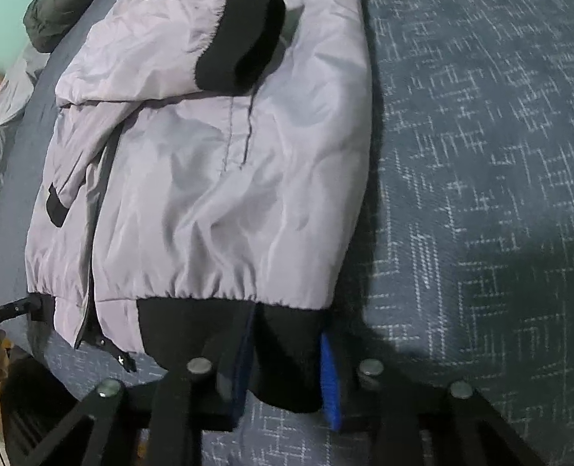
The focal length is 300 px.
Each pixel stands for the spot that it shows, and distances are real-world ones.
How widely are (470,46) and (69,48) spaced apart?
0.995 meters

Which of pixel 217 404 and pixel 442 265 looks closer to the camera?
pixel 217 404

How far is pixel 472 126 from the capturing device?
0.114 m

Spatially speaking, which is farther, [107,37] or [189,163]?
[107,37]

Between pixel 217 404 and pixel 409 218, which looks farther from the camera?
pixel 409 218

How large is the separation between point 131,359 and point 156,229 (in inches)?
4.03

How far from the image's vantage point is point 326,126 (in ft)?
0.423

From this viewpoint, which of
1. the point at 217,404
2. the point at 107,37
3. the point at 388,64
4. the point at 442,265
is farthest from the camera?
the point at 107,37

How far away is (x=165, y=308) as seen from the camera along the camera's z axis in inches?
6.10

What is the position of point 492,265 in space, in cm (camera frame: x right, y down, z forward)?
(8.3, 1.3, 10.0)

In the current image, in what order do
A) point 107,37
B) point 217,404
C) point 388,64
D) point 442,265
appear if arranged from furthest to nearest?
1. point 107,37
2. point 388,64
3. point 442,265
4. point 217,404

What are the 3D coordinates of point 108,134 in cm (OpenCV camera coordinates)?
(-16.7, -9.3, 23.5)

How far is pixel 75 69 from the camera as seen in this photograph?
0.311 meters

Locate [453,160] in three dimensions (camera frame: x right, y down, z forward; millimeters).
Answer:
(74, -32, 116)

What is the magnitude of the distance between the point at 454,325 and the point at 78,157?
334 mm

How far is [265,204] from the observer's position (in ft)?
0.461

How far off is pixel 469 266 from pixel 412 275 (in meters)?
0.025

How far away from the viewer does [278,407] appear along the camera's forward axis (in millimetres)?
122

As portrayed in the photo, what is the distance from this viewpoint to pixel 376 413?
64mm

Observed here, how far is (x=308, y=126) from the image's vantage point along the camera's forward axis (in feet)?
0.443

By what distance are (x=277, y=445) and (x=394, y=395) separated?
0.296 feet

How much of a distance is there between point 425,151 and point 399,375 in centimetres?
9.8

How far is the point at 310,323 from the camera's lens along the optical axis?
0.114 m
